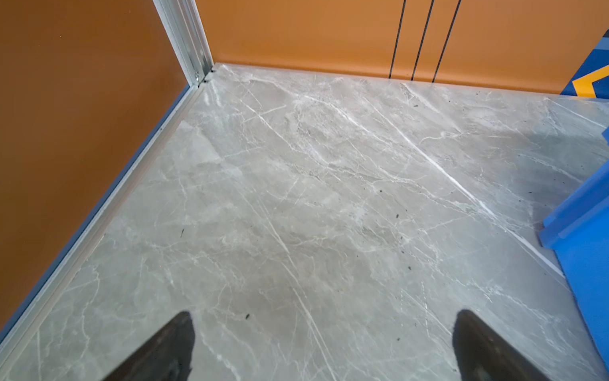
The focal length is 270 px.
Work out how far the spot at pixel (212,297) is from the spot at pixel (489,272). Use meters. 0.249 meters
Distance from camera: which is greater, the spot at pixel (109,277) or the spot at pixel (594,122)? the spot at pixel (594,122)
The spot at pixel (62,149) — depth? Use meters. 0.308 meters
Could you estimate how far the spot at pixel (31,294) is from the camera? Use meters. 0.301 meters
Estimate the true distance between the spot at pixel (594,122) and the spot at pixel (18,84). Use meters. 0.659 meters
